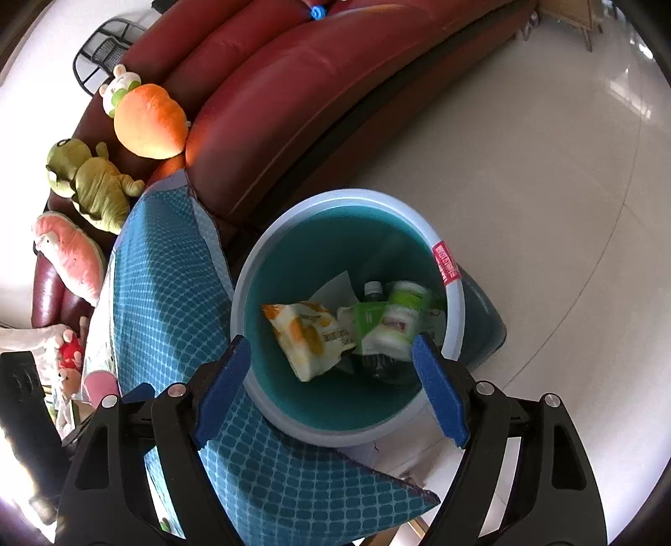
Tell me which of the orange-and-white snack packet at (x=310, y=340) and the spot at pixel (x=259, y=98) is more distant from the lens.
the spot at pixel (x=259, y=98)
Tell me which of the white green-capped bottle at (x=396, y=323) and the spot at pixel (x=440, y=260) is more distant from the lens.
the white green-capped bottle at (x=396, y=323)
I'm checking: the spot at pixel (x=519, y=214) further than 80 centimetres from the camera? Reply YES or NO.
NO
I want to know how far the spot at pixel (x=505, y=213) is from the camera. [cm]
about 53.5 centimetres
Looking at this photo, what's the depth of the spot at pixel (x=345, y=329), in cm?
about 32.9 centimetres
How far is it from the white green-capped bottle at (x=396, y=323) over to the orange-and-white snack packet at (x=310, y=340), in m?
about 0.108 metres
